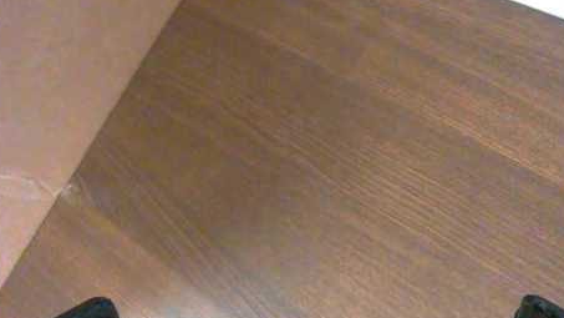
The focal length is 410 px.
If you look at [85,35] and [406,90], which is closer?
[406,90]

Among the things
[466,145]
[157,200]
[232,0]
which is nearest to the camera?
[466,145]

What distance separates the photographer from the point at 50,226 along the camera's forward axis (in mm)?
534

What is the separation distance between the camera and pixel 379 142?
0.41 meters

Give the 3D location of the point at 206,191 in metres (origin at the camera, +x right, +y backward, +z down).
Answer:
(-0.085, -0.466, 0.037)

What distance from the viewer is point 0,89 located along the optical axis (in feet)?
1.41

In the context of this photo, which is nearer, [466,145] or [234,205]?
[466,145]

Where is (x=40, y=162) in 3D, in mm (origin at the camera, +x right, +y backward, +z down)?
(-282, -501, 5)

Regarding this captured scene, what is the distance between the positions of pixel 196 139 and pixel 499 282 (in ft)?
1.17

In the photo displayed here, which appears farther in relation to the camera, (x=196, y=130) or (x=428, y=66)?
(x=196, y=130)

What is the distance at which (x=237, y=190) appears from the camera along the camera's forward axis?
17.84 inches

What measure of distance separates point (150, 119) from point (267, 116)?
0.510ft

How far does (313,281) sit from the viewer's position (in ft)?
1.31

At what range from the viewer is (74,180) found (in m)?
0.54

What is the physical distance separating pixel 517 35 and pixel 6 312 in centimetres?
67.2

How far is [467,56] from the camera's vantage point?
399 millimetres

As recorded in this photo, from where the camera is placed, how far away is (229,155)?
46.7 centimetres

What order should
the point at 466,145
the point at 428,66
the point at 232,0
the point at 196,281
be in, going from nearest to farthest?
1. the point at 466,145
2. the point at 428,66
3. the point at 196,281
4. the point at 232,0

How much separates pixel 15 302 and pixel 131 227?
186mm

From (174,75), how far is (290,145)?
0.18 meters

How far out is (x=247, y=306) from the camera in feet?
1.37

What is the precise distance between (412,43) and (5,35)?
1.309 ft

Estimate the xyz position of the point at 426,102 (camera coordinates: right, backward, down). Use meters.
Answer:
(0.147, -0.402, -0.057)
